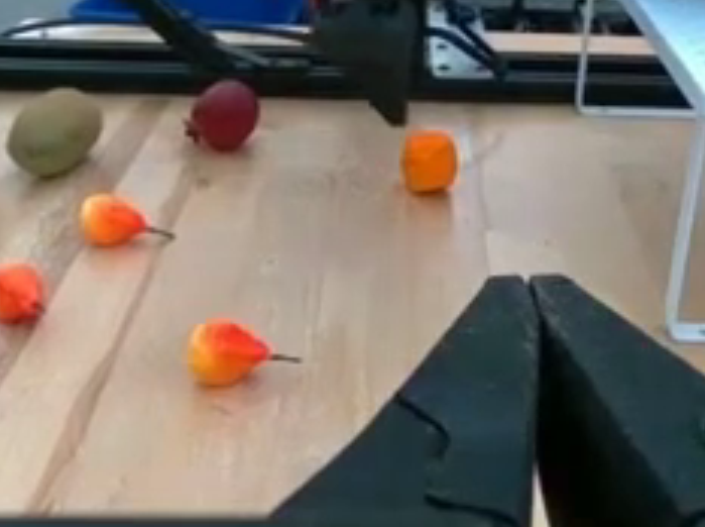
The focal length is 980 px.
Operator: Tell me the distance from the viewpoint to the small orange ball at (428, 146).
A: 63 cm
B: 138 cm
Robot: A
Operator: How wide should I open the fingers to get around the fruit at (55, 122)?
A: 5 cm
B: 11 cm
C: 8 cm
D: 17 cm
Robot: A
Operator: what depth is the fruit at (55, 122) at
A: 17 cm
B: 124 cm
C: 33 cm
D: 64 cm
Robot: D
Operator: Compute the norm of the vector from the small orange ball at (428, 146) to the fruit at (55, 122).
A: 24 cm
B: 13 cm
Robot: A
